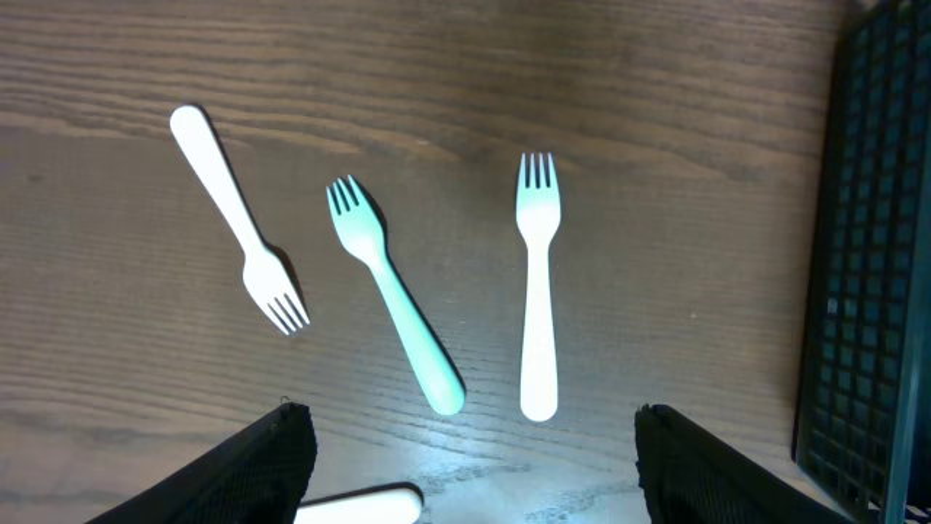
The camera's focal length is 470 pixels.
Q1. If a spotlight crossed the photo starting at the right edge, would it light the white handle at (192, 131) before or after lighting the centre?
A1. after

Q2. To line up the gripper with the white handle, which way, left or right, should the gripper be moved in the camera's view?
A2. left

